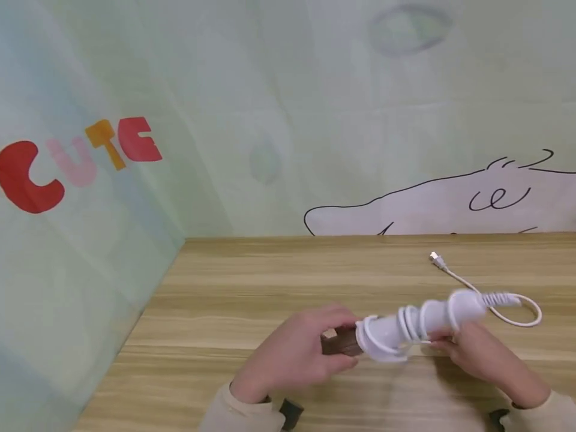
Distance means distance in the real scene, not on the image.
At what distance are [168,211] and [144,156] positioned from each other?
0.140 meters

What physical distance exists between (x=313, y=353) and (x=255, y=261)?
1.214 ft

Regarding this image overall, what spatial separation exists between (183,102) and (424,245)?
579mm

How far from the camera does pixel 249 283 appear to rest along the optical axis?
614mm

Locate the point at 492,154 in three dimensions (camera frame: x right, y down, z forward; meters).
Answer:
(0.380, -0.127, 0.524)

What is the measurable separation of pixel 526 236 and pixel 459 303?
1.716ft

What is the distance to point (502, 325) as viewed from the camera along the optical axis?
0.480 m

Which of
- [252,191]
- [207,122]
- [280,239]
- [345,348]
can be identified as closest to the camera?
[345,348]

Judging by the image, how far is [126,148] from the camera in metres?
0.597

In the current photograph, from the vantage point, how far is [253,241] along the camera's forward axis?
2.338 feet

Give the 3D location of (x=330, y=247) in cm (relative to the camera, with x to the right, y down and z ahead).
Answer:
(9.8, 7.8, 66.2)

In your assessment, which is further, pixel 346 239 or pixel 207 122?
pixel 346 239

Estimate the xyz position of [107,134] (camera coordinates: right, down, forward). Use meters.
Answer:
(-0.319, -0.161, 0.540)

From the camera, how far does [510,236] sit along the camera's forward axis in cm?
62.6

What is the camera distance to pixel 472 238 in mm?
636

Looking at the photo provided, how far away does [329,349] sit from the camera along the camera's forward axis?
0.337 meters

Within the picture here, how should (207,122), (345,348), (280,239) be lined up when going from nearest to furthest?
1. (345,348)
2. (207,122)
3. (280,239)

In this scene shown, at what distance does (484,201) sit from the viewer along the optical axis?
23.26 inches

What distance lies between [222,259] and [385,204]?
0.389 meters

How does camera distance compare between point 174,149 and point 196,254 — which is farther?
point 196,254

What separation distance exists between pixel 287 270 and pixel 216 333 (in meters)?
0.187

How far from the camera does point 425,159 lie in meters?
0.544

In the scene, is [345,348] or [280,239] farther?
[280,239]
